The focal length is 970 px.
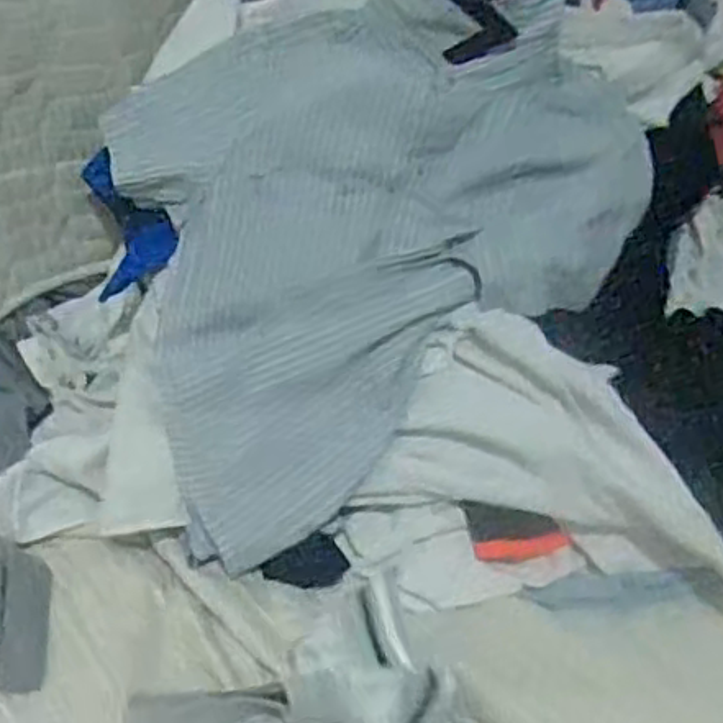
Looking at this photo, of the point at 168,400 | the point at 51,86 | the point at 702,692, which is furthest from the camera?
the point at 51,86

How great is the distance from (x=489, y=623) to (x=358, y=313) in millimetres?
231

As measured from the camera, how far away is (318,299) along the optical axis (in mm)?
691

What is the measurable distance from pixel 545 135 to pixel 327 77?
162mm

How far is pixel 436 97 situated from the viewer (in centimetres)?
70.1

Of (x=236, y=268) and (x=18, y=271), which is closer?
(x=236, y=268)

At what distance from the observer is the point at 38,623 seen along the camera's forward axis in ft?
1.94

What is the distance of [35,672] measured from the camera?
0.57 m

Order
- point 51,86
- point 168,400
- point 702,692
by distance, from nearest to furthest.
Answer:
1. point 702,692
2. point 168,400
3. point 51,86

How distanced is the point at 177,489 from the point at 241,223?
0.20 m

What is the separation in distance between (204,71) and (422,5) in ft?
0.55

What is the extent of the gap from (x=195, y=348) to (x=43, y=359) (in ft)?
0.60

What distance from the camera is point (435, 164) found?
703 millimetres

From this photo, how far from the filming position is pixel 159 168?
0.71 m

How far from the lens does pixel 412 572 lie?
67.7 cm

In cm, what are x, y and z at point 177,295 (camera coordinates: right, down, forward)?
(-13.3, -4.7, 70.3)

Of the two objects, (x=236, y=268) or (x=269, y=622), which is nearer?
(x=269, y=622)

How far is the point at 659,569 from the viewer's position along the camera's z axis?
26.90 inches

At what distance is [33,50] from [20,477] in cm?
32.4

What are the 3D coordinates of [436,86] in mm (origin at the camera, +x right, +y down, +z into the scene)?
(53, -194, 701)

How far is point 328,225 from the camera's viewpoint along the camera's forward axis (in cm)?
70.0

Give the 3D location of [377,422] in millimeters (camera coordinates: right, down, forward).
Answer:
(11, 43, 680)

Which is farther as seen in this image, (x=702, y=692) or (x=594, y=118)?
(x=594, y=118)
